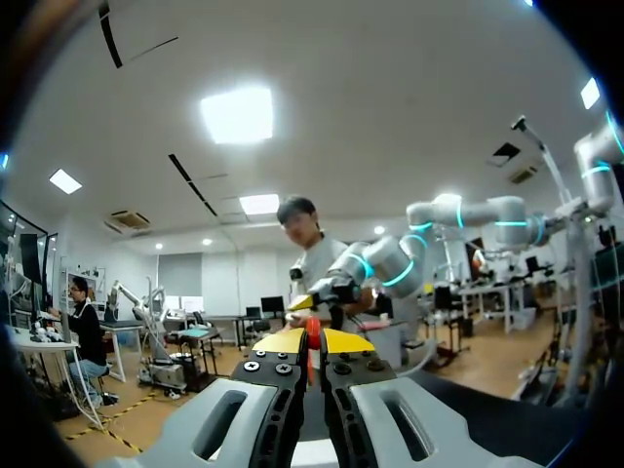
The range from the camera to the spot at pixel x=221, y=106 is 1.27 m.
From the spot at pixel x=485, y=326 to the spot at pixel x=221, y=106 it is 4.87 m.
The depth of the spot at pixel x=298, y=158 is 2.25 m.
